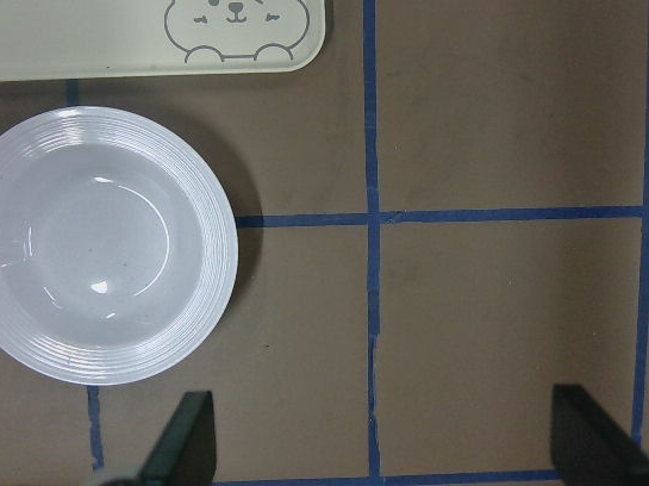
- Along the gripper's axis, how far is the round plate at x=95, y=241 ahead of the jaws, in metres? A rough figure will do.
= 0.30
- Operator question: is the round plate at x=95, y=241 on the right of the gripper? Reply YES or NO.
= NO
